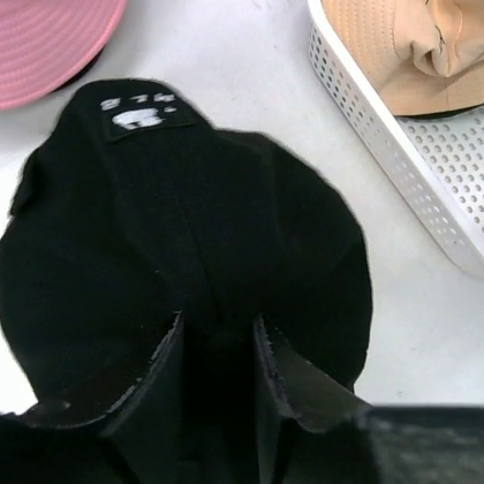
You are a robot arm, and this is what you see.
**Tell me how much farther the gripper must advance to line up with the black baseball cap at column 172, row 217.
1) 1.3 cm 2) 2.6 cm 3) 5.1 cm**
2)

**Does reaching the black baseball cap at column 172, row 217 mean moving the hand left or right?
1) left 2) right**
1)

